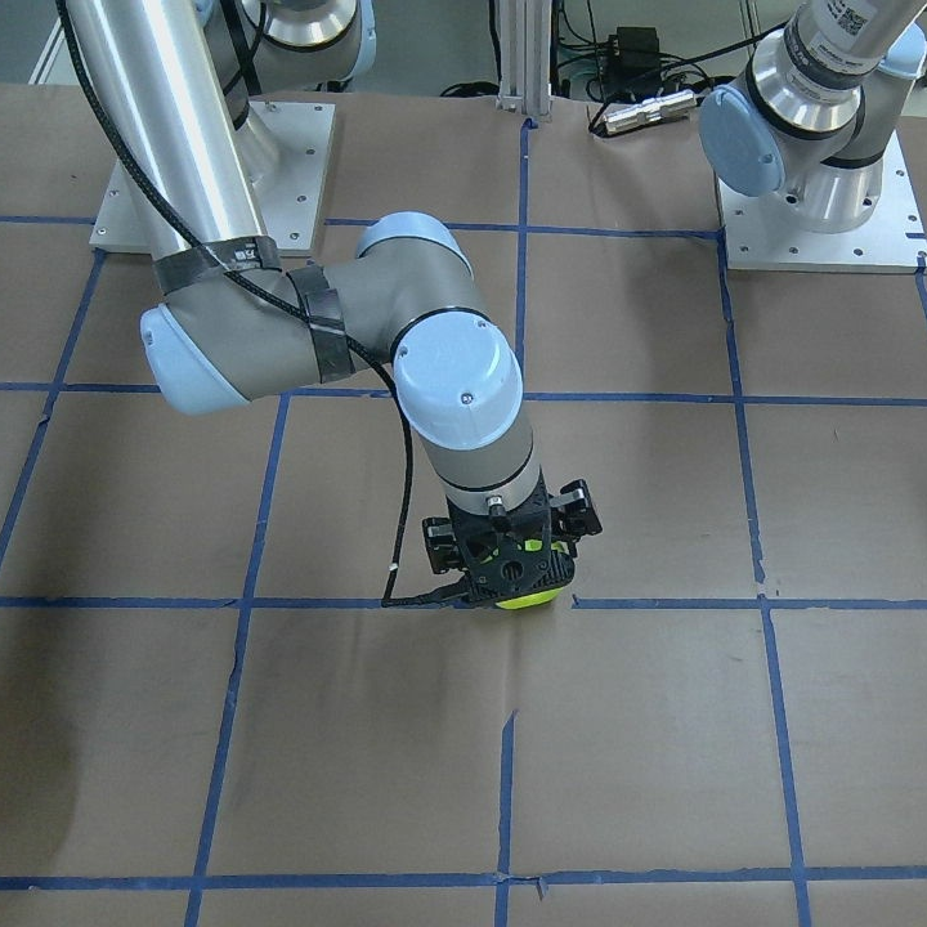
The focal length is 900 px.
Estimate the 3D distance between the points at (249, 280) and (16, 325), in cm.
57.9
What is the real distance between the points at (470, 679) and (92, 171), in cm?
78.6
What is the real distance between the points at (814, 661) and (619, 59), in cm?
187.1
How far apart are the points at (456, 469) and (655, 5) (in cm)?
219.1
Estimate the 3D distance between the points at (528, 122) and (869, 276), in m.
0.481
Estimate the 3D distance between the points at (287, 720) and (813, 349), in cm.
67.8
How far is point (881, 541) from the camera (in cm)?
90.5
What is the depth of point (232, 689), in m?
0.800
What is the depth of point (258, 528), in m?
0.881
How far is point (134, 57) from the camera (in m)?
0.549
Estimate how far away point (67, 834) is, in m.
0.737
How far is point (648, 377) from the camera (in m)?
0.991
